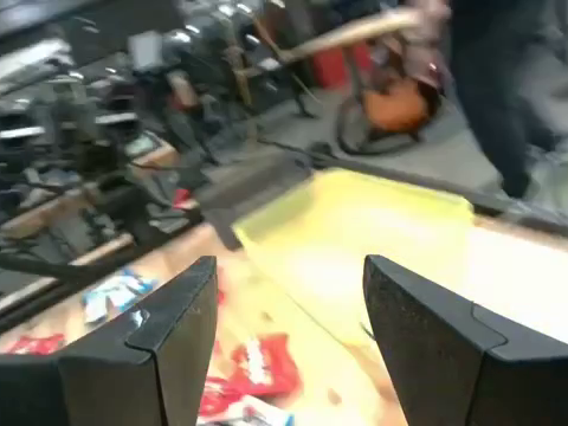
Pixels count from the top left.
The red packet at pixel (264, 378) is roughly 5.9 cm across.
The distance between the lens and the yellow bin is 57.8 cm.
